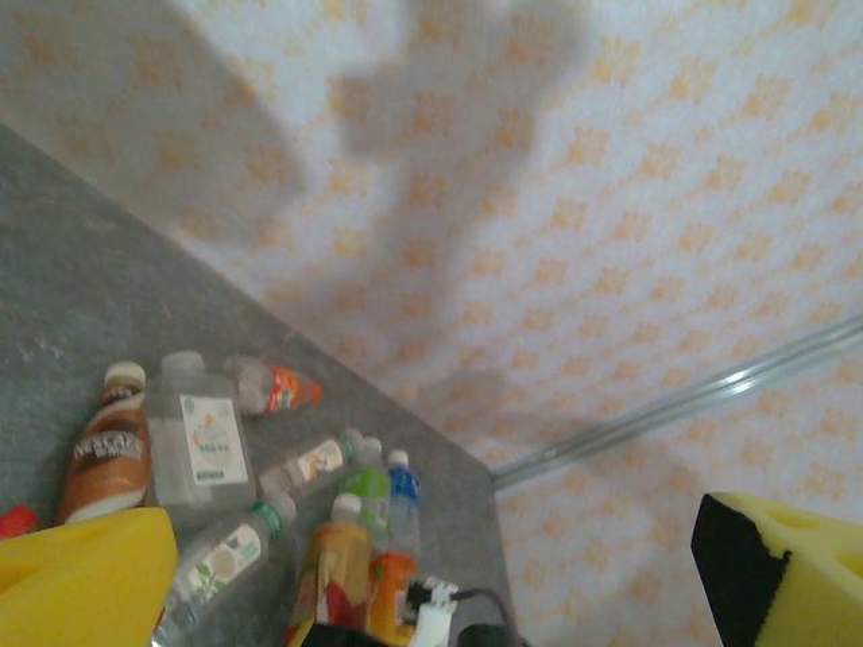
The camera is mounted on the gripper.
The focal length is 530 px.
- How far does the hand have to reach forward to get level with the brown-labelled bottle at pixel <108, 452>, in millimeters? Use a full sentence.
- Moving straight along its axis, the tool tip reaches the level of the brown-labelled bottle at pixel <108, 452> after 253 millimeters.
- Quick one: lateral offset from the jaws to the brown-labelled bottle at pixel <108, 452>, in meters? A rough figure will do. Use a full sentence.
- I need to move sideways to line up with the brown-labelled bottle at pixel <108, 452>, and the move is 0.25 meters to the left.
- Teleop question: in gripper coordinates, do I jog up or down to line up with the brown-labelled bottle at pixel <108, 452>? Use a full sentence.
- In the gripper frame, the vertical direction toward the brown-labelled bottle at pixel <108, 452> is down.
